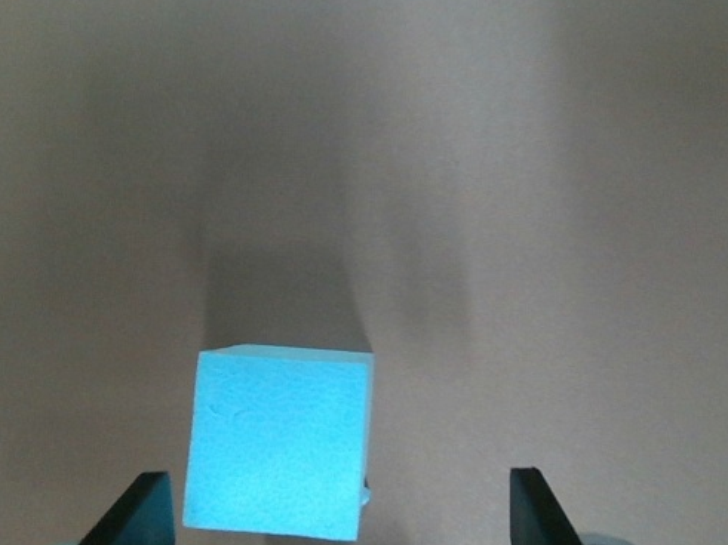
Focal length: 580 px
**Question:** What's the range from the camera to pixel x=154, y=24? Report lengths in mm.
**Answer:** It's 279 mm away.

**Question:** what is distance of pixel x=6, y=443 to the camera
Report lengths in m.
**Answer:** Around 0.262 m.

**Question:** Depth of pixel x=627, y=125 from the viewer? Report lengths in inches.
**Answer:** That's 10.3 in.

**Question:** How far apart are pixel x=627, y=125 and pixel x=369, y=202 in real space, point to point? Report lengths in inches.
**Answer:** Estimated: 4.9 in.

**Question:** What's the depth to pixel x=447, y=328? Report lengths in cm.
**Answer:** I'd say 25.6 cm.

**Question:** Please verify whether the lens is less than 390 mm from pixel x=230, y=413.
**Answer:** Yep.

